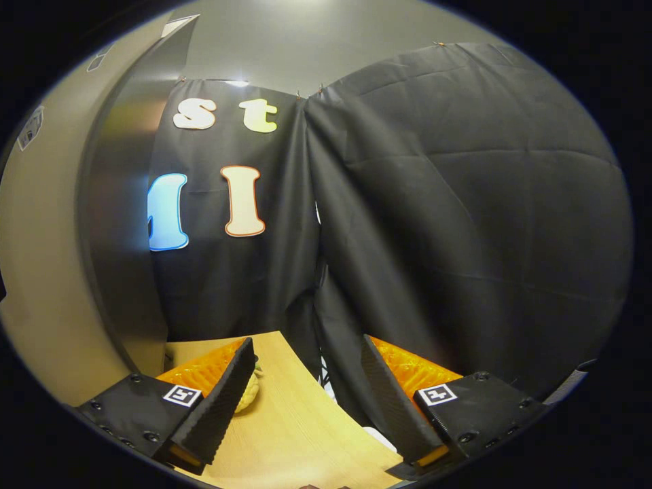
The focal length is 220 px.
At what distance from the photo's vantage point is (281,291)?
86.0cm

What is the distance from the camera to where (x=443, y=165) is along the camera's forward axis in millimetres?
507

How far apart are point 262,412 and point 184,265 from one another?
0.56m

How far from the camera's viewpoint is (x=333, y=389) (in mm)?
754

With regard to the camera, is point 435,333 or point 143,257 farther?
point 435,333

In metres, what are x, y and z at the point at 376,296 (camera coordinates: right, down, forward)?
(0.162, 0.185, 0.659)

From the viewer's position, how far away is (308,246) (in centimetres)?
90.7

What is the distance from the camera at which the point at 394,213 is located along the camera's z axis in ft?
2.08

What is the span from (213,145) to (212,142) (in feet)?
0.05

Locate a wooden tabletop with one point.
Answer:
(286, 421)

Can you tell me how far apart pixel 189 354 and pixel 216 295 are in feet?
0.88

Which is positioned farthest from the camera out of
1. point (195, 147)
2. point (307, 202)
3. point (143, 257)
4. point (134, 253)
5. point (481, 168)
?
point (307, 202)

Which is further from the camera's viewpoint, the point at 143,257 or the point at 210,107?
the point at 210,107

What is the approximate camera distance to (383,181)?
653 mm

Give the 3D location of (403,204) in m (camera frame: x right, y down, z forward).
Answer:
(0.231, -0.134, 0.611)

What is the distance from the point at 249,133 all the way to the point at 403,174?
65.6 centimetres

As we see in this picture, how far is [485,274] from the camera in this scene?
0.44 metres

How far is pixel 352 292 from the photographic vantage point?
744 mm
